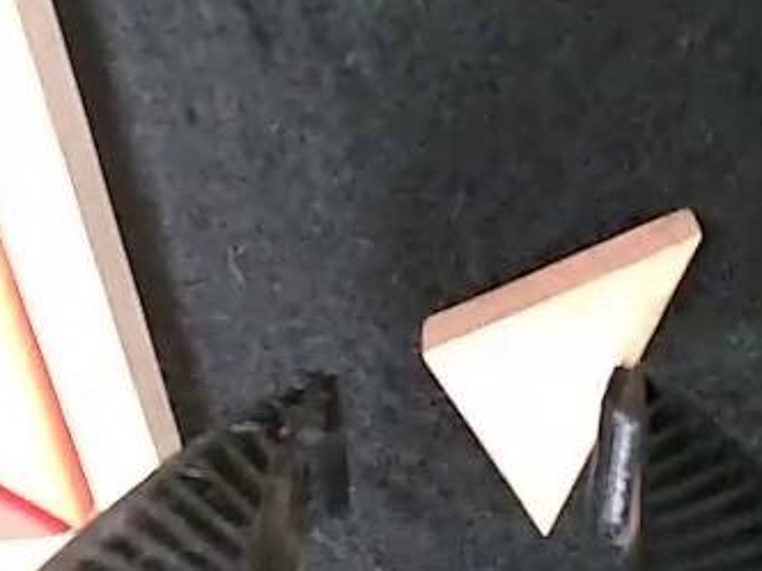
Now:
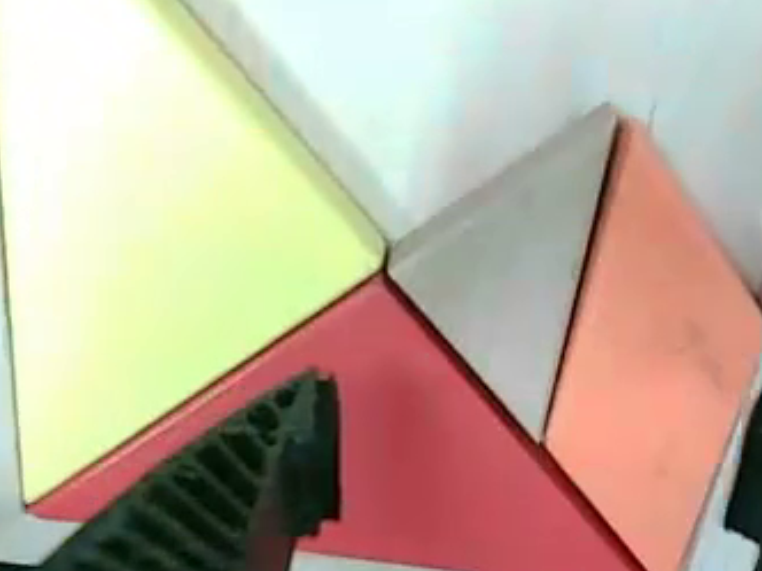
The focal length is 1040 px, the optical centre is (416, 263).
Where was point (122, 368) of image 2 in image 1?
out of view
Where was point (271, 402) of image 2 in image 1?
on the gripper
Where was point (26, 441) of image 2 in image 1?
out of view
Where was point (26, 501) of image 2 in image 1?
out of view
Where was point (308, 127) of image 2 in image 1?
out of view
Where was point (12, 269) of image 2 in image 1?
out of view
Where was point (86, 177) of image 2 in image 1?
out of view
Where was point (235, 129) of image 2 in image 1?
out of view
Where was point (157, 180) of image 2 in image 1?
out of view
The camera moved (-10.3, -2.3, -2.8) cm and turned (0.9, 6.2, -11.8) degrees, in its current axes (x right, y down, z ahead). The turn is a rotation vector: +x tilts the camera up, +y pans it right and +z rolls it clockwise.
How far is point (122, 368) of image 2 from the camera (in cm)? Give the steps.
In image 1: out of view, so can't triangulate
Estimated depth ≈ 15.1 cm
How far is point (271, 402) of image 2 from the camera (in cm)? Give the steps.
In image 1: it moves with the camera, so can't triangulate
Estimated depth ≈ 12.2 cm
